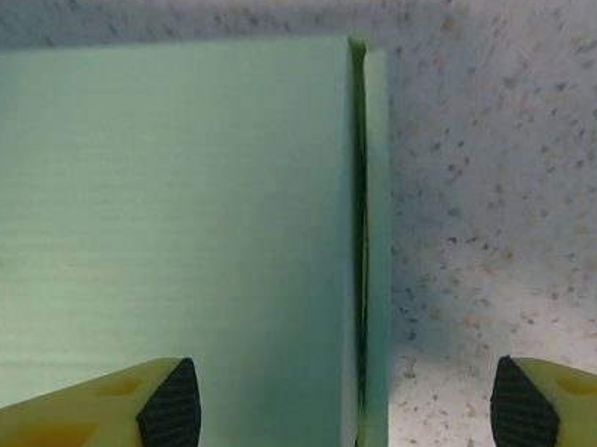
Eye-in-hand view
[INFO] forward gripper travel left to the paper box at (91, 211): 5.1 cm.
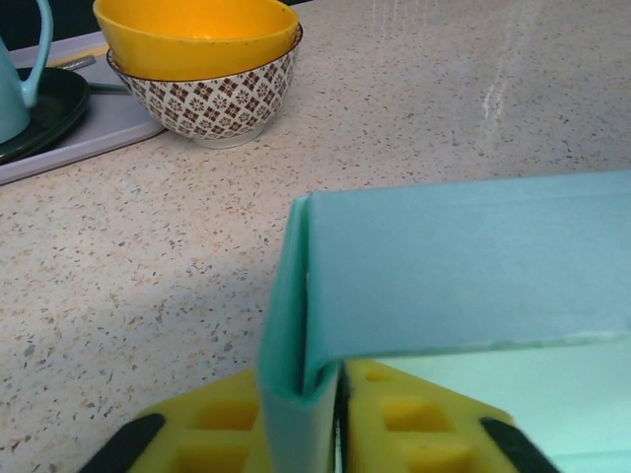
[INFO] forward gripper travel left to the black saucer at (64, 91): 23.4 cm.
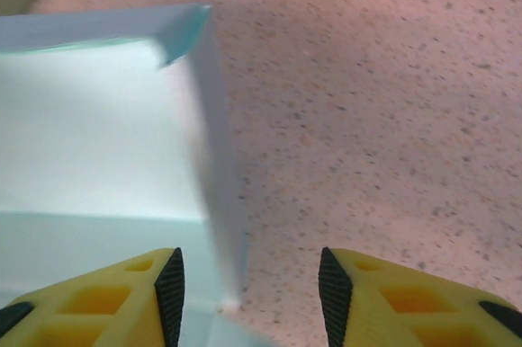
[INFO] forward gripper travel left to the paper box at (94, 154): 7.1 cm.
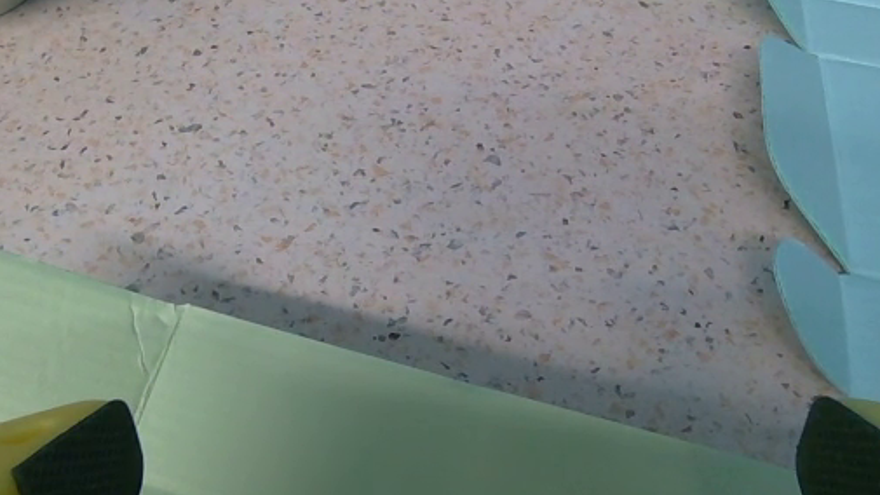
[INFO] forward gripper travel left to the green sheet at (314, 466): 3.6 cm.
